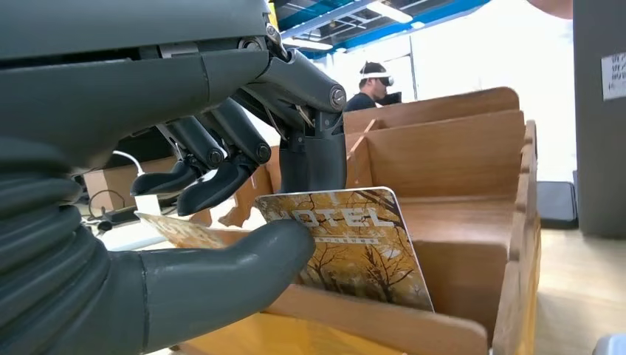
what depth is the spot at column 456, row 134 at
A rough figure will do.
0.18 m
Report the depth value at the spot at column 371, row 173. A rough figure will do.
0.21 m
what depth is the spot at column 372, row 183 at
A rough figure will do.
0.22 m
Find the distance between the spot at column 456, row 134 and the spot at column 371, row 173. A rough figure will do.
0.06 m
